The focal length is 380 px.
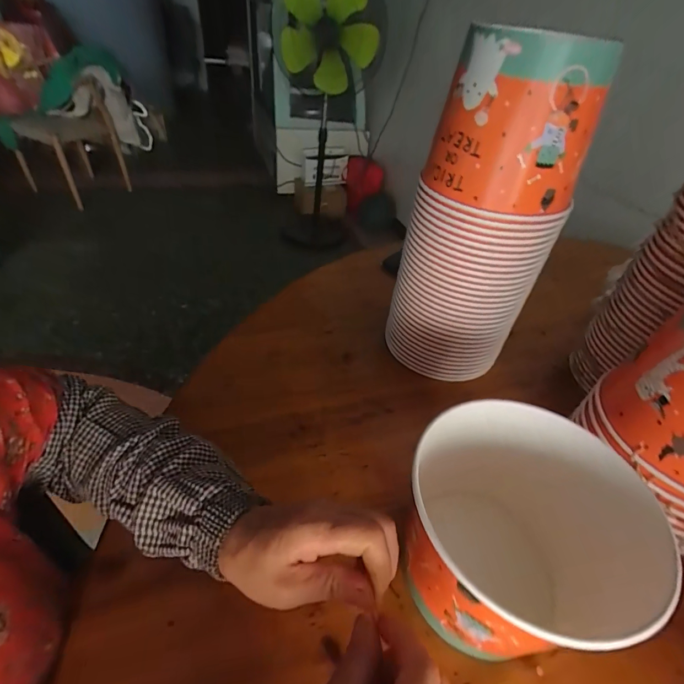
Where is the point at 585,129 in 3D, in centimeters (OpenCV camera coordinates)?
(20.8, -18.1, 31.8)

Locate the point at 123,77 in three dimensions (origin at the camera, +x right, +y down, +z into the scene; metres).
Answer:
(-1.260, -1.526, 2.205)

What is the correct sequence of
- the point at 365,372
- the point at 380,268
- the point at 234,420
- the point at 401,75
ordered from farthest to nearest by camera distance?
the point at 401,75
the point at 380,268
the point at 365,372
the point at 234,420

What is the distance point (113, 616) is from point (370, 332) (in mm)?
415

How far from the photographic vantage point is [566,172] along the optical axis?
0.336m

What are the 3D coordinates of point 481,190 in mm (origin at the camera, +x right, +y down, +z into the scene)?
(131, -141, 351)

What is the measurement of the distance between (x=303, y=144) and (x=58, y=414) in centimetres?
263.6

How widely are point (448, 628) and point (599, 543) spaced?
0.136 metres

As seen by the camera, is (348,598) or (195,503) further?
(195,503)

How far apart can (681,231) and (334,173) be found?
2.488m

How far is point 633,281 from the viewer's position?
0.447 m

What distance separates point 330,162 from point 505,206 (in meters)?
2.466

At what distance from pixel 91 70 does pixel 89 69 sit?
2.1 cm

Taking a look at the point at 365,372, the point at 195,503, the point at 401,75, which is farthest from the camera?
the point at 401,75

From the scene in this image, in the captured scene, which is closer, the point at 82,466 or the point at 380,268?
the point at 82,466

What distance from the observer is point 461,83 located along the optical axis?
1.076ft

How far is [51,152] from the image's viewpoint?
2126 millimetres

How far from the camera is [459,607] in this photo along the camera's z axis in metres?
0.238

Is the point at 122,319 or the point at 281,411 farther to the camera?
the point at 122,319

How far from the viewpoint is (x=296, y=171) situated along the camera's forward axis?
2651 mm

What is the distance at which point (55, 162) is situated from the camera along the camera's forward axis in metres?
2.164

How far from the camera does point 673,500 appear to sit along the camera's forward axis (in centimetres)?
32.4

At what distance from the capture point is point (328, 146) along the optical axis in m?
2.463
